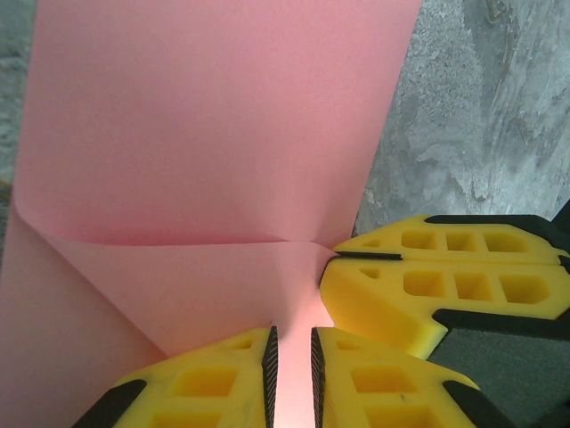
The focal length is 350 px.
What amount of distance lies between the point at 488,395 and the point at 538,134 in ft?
0.930

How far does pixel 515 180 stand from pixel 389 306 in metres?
0.253

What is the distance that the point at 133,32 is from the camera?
0.057 m

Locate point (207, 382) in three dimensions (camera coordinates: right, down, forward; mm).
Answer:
(-17, 34, 71)

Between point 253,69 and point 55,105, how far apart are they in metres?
0.039

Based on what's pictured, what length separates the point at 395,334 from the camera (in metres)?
0.088

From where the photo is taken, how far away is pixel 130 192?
64mm

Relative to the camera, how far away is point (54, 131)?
0.053m

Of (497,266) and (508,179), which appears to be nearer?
(497,266)

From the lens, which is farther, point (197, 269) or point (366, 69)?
point (366, 69)

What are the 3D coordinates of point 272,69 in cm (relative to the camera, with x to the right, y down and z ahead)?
(-0.4, -3.3, 7.9)

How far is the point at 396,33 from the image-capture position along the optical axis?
0.354 feet

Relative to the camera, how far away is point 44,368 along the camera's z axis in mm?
62

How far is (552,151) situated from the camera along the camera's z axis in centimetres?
35.7

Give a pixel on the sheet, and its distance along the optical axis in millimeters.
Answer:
(204, 135), 71 millimeters

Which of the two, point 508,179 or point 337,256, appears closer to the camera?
point 337,256

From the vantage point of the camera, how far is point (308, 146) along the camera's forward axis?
9.5 cm
